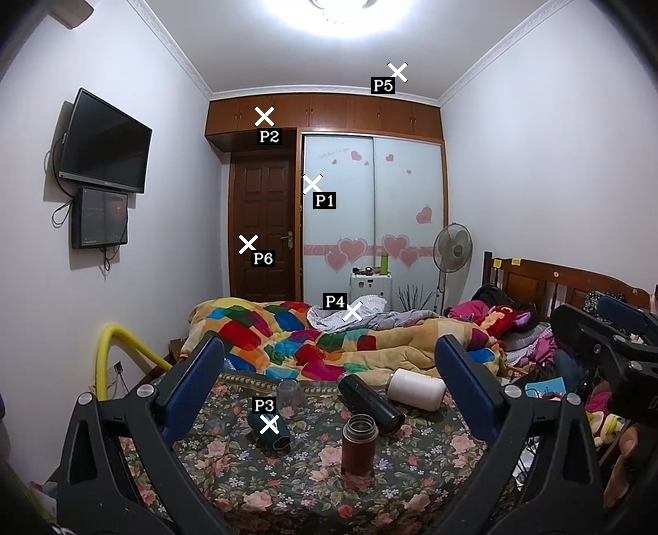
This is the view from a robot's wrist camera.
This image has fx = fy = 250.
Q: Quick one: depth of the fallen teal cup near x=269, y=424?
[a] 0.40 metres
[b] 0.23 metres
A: a
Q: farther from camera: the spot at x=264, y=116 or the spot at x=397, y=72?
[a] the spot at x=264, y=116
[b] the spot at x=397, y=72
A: a
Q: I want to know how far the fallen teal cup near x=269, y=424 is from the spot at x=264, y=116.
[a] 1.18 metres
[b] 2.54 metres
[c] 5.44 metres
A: b
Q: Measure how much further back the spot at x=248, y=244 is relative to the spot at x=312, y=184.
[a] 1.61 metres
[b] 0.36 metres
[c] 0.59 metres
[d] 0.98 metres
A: c
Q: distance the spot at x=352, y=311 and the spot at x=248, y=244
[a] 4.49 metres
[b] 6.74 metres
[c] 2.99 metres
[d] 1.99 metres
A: d
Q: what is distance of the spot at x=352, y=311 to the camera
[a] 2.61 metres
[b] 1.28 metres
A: b
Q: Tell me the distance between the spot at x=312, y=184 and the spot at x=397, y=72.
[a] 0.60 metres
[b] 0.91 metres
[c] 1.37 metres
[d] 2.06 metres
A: c
